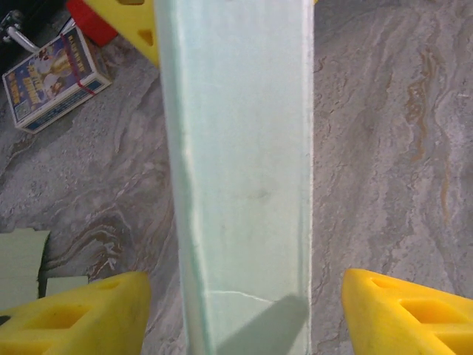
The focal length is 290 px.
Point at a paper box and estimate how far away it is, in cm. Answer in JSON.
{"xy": [66, 73], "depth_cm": 24.0}
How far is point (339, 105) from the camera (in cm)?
19.8
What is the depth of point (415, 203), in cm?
17.5
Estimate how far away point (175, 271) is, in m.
0.204
